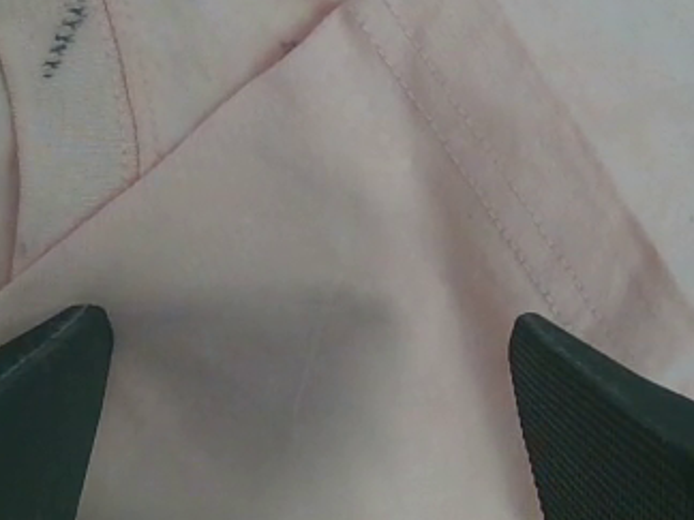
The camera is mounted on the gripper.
| the collar at 80,73 camera distance | 144 millimetres. |
| the point at 118,78 vs the point at 388,375 closest | The point at 118,78. |
| range to the point at 483,300 | 182 millimetres. |
